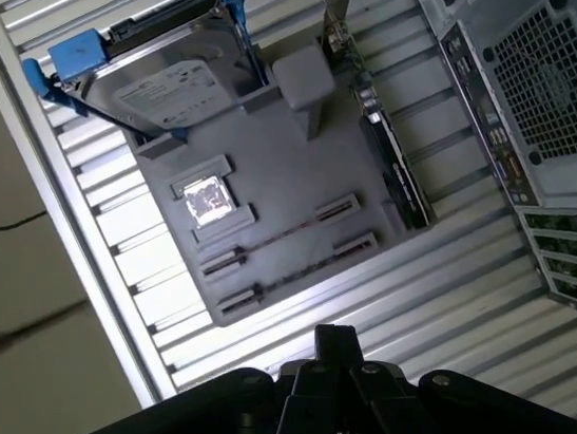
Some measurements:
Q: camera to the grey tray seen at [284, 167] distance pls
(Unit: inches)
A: 14.3in.
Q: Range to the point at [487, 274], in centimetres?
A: 36.5cm.
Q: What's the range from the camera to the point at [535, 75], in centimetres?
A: 25.1cm.
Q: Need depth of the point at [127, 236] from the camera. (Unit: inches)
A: 14.9in.
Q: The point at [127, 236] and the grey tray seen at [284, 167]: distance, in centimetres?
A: 15.4cm.
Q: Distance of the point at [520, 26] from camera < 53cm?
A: Yes.
